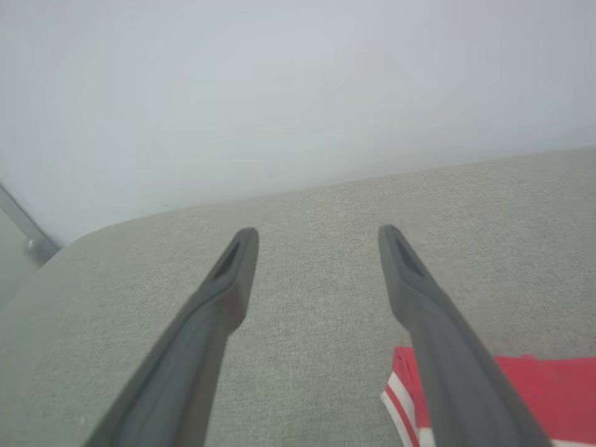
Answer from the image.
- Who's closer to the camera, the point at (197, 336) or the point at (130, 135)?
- the point at (197, 336)
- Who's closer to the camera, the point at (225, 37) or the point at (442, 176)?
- the point at (442, 176)
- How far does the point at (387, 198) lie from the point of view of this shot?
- 34.3 cm
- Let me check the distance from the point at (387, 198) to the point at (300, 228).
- 10.7 cm
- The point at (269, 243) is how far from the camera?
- 32.4 cm
